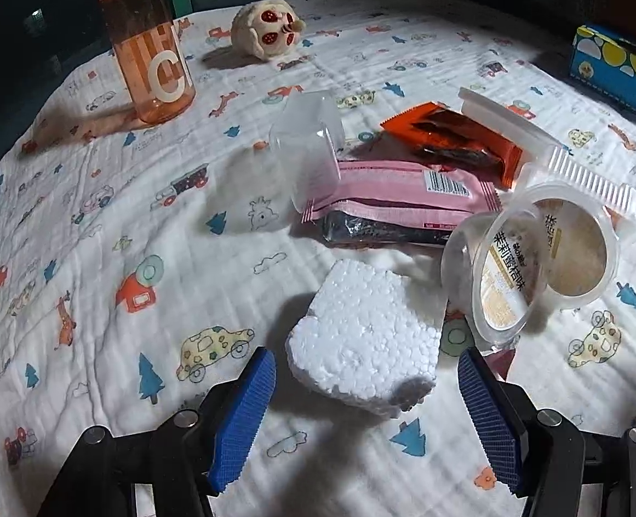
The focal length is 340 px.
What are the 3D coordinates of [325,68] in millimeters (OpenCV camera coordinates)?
(2, -224, 354)

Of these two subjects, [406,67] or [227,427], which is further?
[406,67]

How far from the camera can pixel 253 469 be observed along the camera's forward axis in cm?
13.6

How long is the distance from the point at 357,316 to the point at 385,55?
36.3 centimetres

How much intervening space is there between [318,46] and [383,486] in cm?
48.5

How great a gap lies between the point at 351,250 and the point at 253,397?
4.78 inches

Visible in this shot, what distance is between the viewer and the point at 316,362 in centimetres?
13.5

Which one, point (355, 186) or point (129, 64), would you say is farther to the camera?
point (129, 64)

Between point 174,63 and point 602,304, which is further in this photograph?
point 174,63

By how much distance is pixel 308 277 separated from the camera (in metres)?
0.193

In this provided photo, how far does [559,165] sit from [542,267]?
0.210 feet

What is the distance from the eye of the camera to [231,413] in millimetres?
81

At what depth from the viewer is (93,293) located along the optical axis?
208mm

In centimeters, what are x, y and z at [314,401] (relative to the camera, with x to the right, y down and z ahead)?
(-0.3, 6.8, 15.2)

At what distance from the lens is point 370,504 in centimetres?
12.0

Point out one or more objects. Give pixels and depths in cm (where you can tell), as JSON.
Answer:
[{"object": "printed lid", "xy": [523, 261], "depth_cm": 15.1}, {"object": "pink wrapper", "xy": [398, 194], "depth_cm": 19.6}, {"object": "orange water bottle", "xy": [146, 35]}, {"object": "white lid strip", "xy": [545, 146]}, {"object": "white foam block", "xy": [365, 331], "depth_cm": 14.1}, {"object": "small plush toy", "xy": [269, 27], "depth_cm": 33.9}]

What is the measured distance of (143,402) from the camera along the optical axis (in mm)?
160

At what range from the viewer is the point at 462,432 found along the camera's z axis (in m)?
0.132
